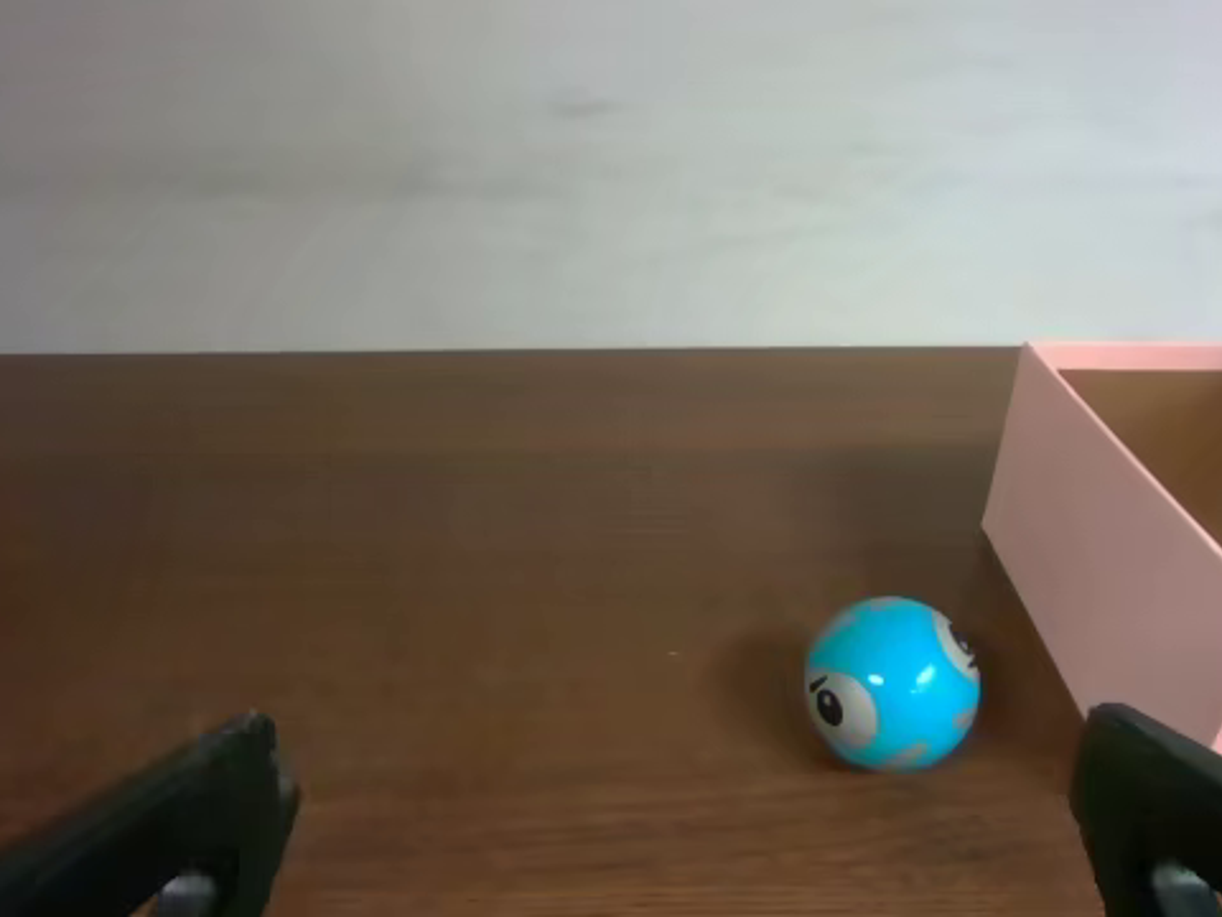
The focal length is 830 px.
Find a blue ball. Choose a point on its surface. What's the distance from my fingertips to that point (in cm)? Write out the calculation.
Where the fingertips would meet: pixel (682, 753), depth ≈ 9.5 cm
Blue ball: pixel (894, 678), depth ≈ 26.4 cm
Forward = object depth − fingertip depth = 26.4 − 9.5 = 16.9 cm
Right of the fingertips ≈ 6.6 cm
Down from the fingertips ≈ 3.6 cm
Straight-line distance = √(forward² + right² + down²) = √(16.9² + 6.6² + 3.6²) = 18.5 cm
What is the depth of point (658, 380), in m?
0.575
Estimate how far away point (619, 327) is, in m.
0.618
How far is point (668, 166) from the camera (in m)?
0.561
